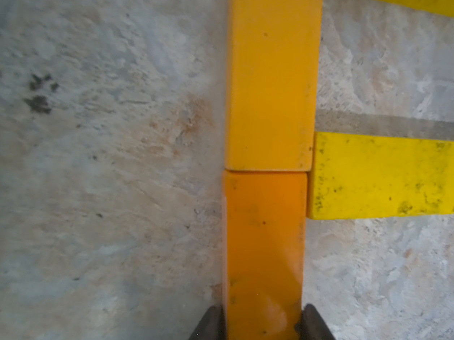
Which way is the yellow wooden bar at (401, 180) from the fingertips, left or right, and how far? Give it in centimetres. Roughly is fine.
5 centimetres right
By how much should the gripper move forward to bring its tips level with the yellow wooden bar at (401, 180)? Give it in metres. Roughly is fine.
0.02 metres
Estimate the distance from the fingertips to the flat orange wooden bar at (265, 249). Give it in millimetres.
32 millimetres
